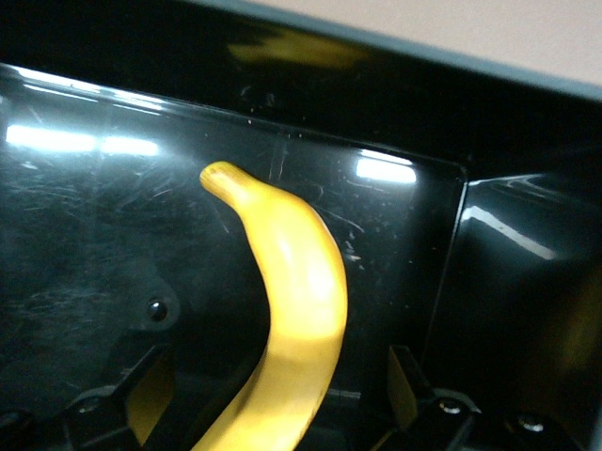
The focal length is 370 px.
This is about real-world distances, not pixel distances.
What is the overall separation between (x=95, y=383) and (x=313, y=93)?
0.598ft

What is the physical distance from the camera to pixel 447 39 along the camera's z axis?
18.7cm

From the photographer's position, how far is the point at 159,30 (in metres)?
0.107

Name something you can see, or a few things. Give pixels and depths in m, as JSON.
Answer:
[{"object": "single curved yellow banana", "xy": [296, 320], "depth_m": 0.157}]

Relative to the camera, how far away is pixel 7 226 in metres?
0.182

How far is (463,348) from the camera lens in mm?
176

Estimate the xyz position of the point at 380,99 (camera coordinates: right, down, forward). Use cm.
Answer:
(2.7, -4.6, 12.8)

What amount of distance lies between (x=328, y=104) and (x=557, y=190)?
0.312 feet

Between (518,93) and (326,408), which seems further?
(326,408)

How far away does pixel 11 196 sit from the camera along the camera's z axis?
18.0cm

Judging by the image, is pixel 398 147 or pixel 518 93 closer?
pixel 518 93

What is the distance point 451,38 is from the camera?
18.7cm

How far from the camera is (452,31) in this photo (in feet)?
0.613

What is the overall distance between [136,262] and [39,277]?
4.9cm

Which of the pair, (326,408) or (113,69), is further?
(326,408)

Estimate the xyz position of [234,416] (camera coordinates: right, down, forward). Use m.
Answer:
(-0.031, 0.085, 0.163)

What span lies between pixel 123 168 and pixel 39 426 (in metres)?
0.118

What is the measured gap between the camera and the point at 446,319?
0.190m
